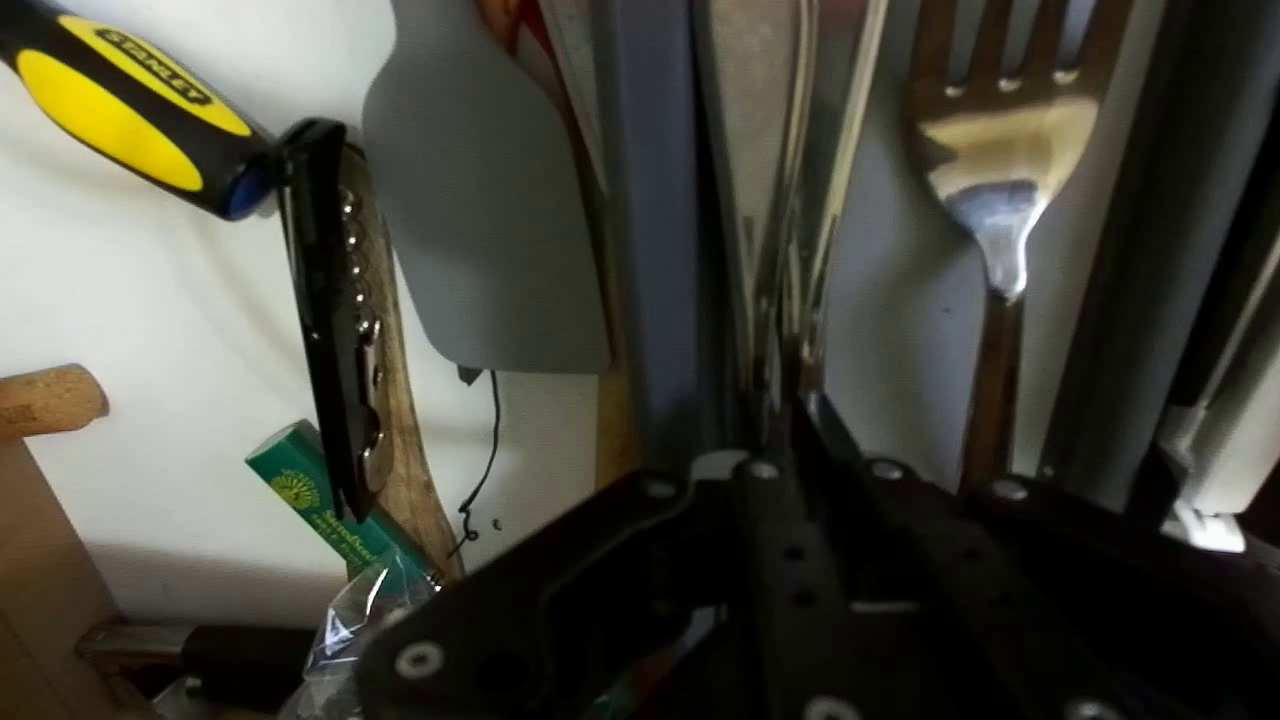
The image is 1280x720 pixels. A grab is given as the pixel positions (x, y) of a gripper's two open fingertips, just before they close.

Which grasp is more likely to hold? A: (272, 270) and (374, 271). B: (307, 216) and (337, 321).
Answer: A

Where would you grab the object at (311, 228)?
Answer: [[281, 341], [384, 362]]

